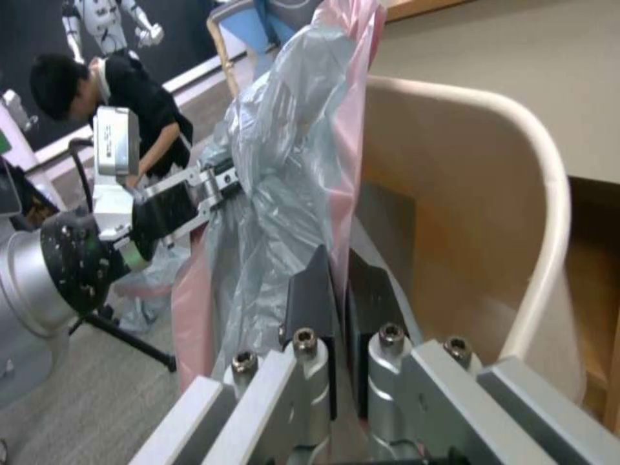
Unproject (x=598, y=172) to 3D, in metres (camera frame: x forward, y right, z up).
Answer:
(0.329, 0.307, 0.049)

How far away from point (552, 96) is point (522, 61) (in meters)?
0.043

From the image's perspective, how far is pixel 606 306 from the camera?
447 millimetres

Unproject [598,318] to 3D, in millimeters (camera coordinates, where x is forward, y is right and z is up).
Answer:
(441, 411, -90)

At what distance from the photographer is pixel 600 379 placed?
0.410 m

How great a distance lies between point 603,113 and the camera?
30.6 centimetres

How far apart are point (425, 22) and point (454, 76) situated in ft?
0.216

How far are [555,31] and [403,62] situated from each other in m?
0.192

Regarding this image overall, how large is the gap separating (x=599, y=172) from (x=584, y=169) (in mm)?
12

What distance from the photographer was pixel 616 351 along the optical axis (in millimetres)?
386

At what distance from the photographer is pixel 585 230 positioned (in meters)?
0.543

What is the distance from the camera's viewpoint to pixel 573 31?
29.7cm

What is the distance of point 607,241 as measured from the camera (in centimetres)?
51.3

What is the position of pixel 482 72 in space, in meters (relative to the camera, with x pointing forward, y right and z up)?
(0.381, 0.212, 0.149)

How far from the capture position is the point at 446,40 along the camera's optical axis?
39.9cm

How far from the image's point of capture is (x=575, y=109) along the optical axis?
323 millimetres
